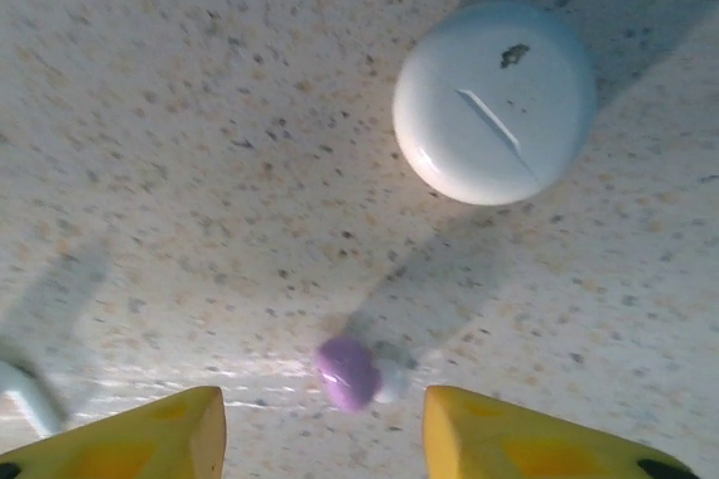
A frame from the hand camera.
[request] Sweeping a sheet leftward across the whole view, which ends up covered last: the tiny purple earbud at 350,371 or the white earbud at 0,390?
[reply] the white earbud
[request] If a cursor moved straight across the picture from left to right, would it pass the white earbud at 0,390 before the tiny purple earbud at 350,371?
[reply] yes
